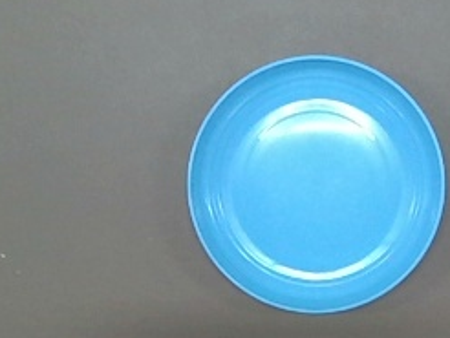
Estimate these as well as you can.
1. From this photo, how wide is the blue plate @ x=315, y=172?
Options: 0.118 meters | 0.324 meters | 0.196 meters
0.196 meters
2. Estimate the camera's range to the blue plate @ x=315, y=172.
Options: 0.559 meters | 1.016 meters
0.559 meters
